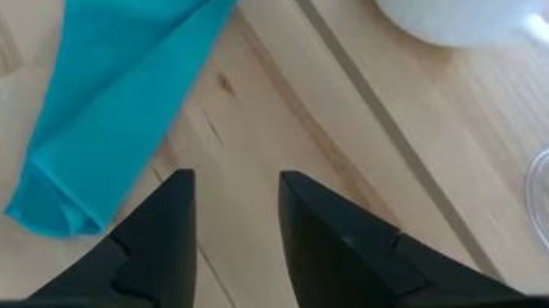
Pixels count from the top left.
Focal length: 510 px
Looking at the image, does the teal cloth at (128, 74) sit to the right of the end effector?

no

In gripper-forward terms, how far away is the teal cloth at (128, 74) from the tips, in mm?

266 mm

